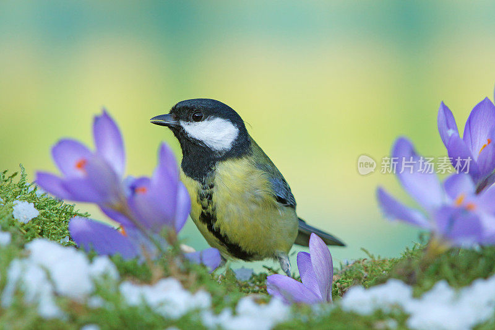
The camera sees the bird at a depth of 28.1 centimetres.
